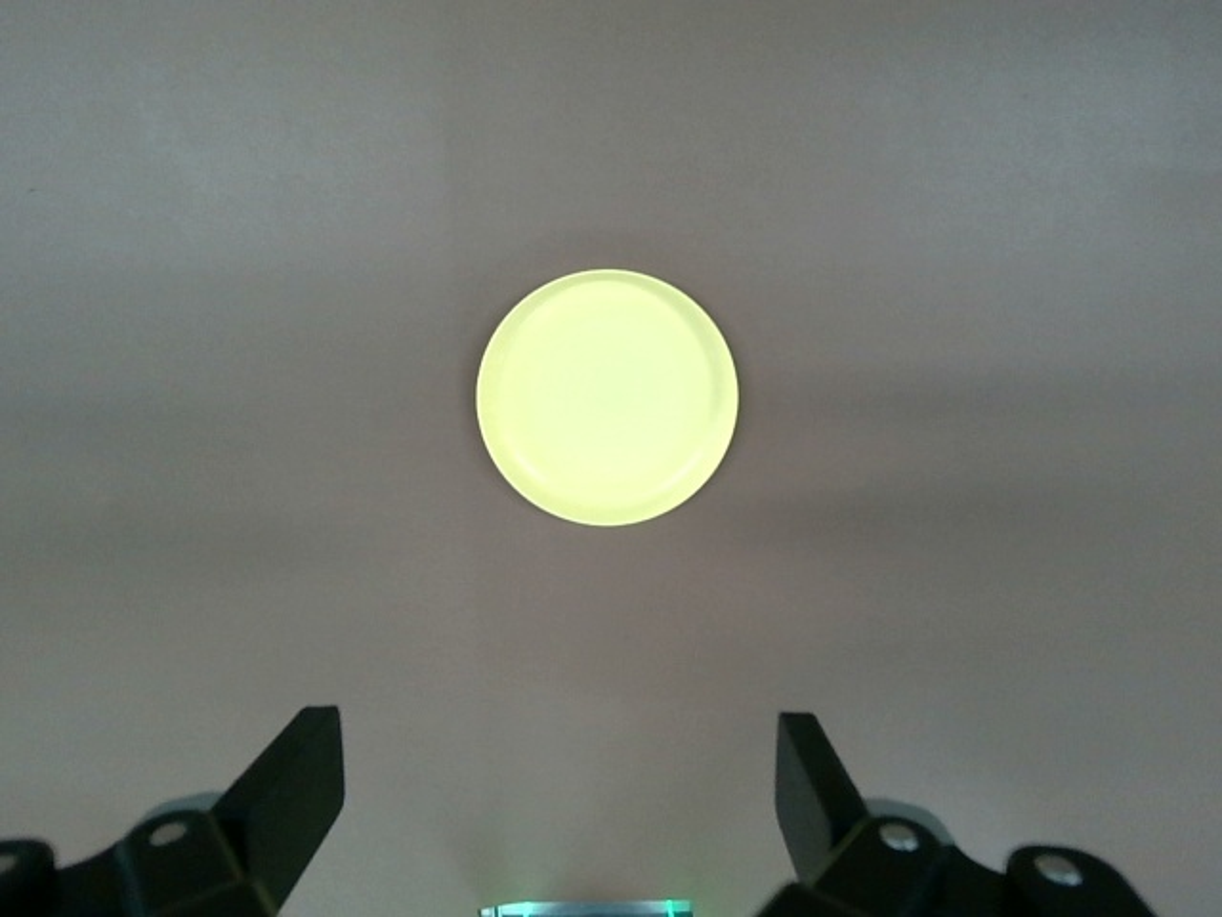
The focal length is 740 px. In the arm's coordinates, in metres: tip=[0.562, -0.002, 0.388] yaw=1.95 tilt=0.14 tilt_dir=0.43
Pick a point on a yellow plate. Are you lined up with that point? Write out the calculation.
Yellow plate: at (608, 383)
Spot straight below the gripper: (591, 406)
Offset right in the picture ≈ 0.012 m
Offset up in the picture ≈ 0.018 m
Picture right, in the arm's axes = (cos(yaw), sin(yaw)) = (cos(1.95), sin(1.95)) = (-0.370, 0.929)
Picture up, in the arm's axes = (-sin(yaw), cos(yaw)) = (-0.929, -0.370)
Move = offset right · picture right + offset up · picture up = 0.012 · (-0.370, 0.929) + 0.018 · (-0.929, -0.370) = (-0.021, 0.004) m
New position = tip + move = (0.562, -0.002) + (-0.021, 0.004) = (0.541, 0.002) m
Distance to move = √((-0.021)² + 0.004²) = 0.021 m
Lined up (within 0.02 m)? 0.021 ≥ 0.02, so no
